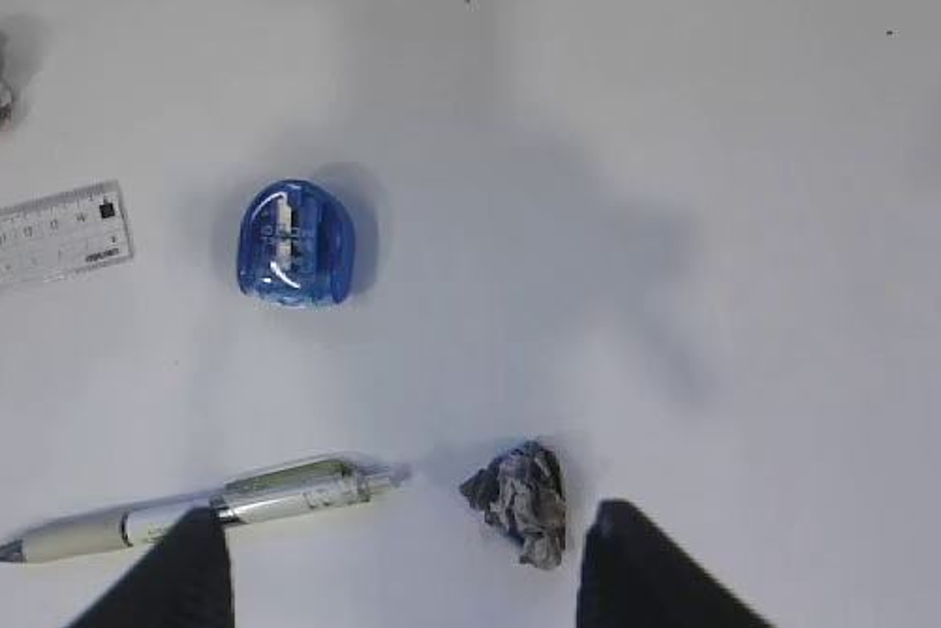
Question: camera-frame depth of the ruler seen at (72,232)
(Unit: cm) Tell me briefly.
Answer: 33.2 cm or so.

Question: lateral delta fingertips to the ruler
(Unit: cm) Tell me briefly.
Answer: 11.3 cm left, more or less.

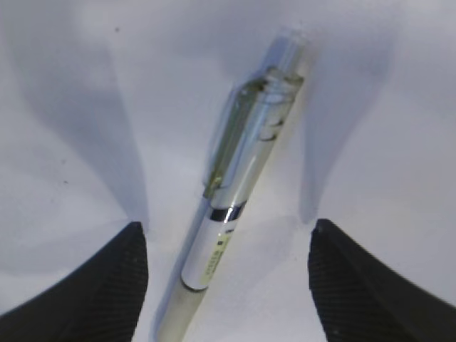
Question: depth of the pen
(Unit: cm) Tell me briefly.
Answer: 9.8 cm or so.

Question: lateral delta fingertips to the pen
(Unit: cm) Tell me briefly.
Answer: 1.1 cm right, more or less.

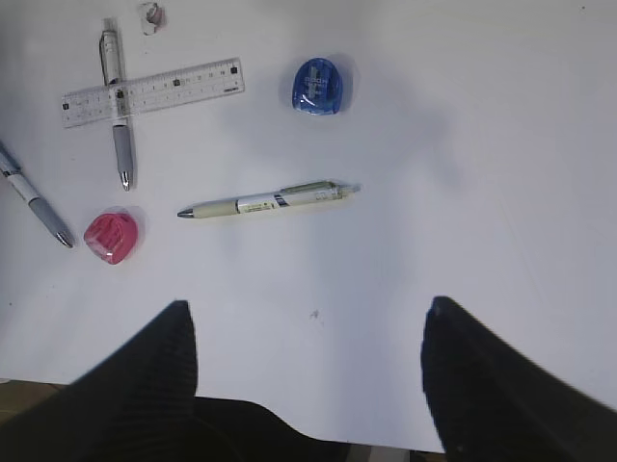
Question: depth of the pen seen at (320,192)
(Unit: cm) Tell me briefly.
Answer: 36.2 cm or so.

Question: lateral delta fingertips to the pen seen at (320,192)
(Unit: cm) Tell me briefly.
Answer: 1.6 cm right, more or less.

